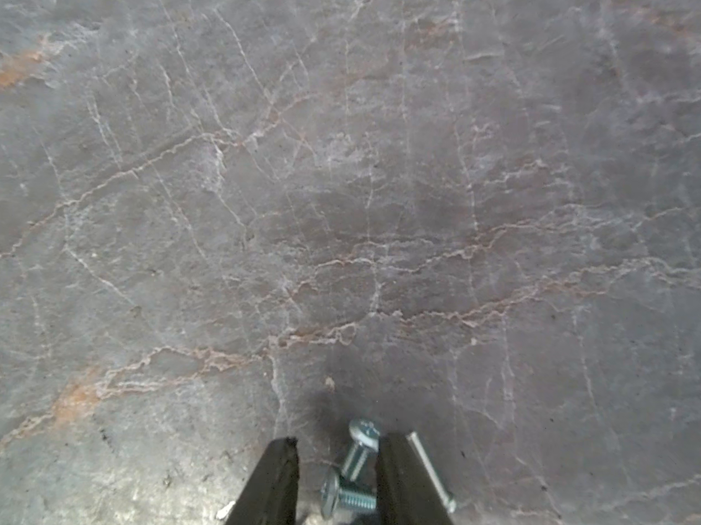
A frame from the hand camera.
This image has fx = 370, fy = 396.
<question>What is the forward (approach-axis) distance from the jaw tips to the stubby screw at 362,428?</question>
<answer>approx. 0.016 m</answer>
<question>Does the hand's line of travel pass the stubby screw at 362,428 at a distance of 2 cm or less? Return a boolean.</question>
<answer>true</answer>
